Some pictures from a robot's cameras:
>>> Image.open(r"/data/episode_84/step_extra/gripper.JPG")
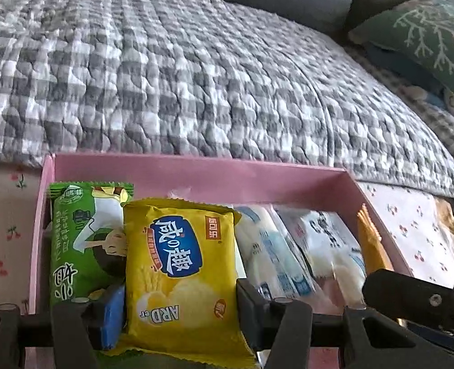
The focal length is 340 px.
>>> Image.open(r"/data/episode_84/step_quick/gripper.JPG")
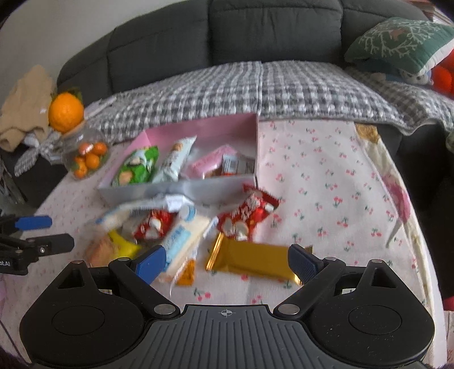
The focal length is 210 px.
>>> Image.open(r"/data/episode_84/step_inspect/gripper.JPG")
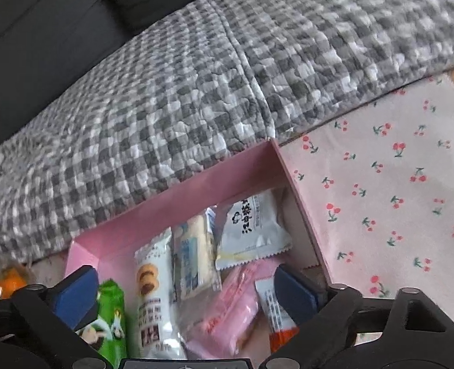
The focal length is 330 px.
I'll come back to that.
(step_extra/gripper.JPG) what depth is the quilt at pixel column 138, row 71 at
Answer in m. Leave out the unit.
0.258

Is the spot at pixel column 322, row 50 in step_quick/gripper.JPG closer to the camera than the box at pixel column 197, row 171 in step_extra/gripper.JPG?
No

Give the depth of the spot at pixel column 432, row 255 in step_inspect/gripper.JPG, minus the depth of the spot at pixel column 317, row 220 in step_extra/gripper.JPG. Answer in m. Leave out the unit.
-0.060

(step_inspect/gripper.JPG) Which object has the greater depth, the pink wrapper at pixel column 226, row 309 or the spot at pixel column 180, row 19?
spot at pixel column 180, row 19

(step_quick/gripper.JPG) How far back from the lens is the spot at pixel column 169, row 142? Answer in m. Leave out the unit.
0.429

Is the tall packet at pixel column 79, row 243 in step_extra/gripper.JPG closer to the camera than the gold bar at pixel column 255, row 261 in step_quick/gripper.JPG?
Yes

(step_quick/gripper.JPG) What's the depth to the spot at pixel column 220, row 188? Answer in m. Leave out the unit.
0.252

